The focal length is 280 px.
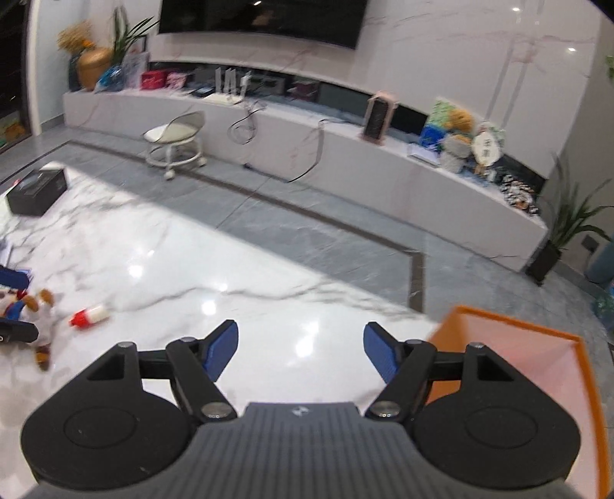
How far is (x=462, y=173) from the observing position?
1.151 meters

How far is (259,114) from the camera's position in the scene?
3.938 ft

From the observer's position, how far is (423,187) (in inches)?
45.78

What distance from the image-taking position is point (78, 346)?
0.222 metres

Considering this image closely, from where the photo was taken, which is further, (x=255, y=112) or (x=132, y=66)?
(x=132, y=66)

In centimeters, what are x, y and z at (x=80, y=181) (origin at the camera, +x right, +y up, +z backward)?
(-43.3, 15.0, -42.4)

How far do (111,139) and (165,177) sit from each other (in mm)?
831

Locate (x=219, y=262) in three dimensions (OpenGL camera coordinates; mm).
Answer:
(-103, -5, -351)

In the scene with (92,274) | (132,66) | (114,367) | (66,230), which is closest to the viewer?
(114,367)

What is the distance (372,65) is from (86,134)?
6.482 feet

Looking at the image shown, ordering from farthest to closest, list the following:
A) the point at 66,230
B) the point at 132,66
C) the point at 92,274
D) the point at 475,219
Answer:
1. the point at 132,66
2. the point at 475,219
3. the point at 66,230
4. the point at 92,274

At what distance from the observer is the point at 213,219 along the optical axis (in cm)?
105.1

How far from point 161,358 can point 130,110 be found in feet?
6.267

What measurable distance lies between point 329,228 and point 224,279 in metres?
0.841

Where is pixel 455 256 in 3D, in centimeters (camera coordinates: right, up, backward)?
(69.8, 0.7, -118.0)

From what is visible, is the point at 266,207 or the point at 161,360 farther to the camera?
the point at 266,207

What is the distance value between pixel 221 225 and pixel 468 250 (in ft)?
3.733

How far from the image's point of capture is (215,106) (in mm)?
1232

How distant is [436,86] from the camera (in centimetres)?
107.0

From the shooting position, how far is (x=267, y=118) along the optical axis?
1203mm

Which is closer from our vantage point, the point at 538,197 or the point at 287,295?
the point at 287,295

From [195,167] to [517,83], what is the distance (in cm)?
166.4

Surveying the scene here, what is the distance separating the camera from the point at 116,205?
0.392 metres
